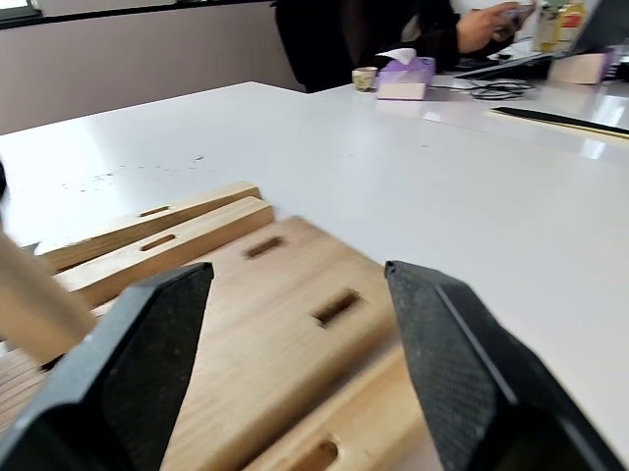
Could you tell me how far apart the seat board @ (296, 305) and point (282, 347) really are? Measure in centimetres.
3.2
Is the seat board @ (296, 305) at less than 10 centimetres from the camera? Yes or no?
no
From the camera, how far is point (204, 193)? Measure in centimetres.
32.7
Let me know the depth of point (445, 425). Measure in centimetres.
6.7
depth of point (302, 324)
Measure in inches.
7.0
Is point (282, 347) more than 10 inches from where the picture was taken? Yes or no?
no
